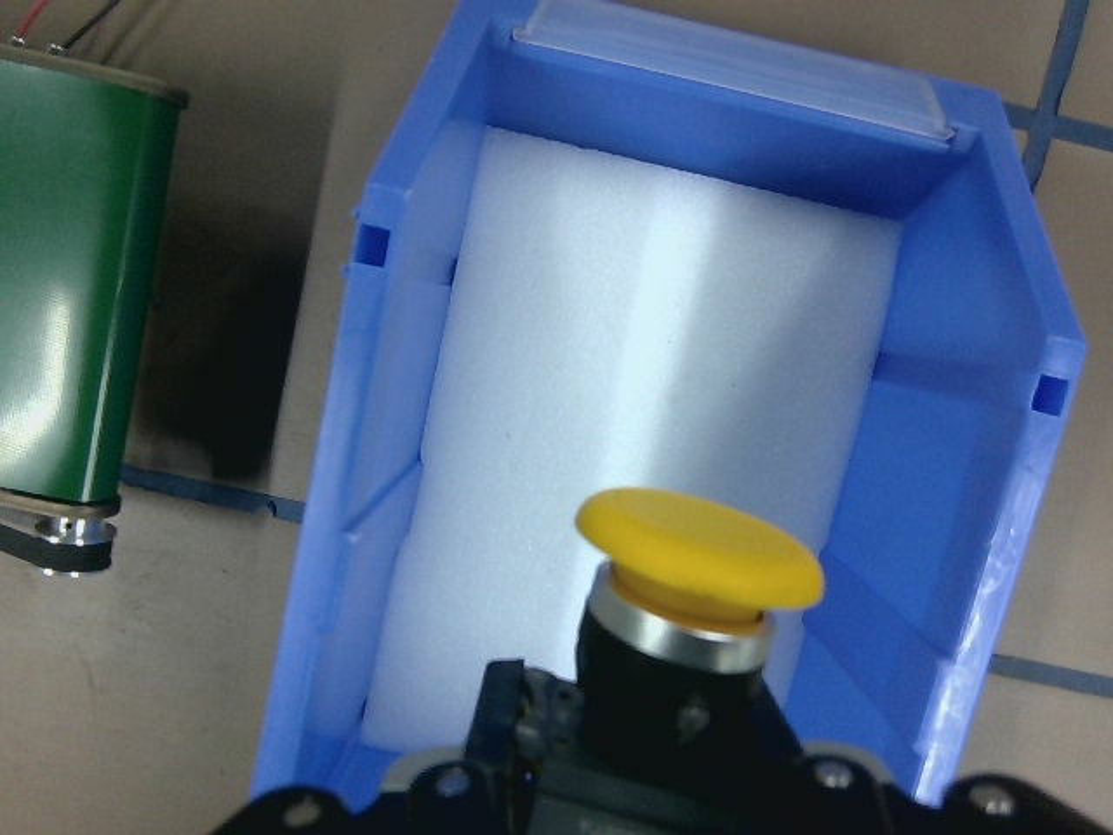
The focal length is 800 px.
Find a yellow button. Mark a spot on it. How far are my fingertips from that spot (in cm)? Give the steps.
Where the fingertips would meet: pixel (621, 714), depth ≈ 16.0 cm
Yellow button: pixel (698, 561), depth ≈ 13.2 cm
Ahead = object depth − fingertip depth = 13.2 − 16.0 = -2.8 cm
Right of the fingertips ≈ 1.1 cm
Down from the fingertips ≈ -3.6 cm
Distance = √(ahead² + right² + down²) = √((-2.8)² + 1.1² + (-3.6)²) = 4.7 cm
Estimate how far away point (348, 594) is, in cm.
24.7
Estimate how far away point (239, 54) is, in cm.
34.2
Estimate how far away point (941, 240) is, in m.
0.291
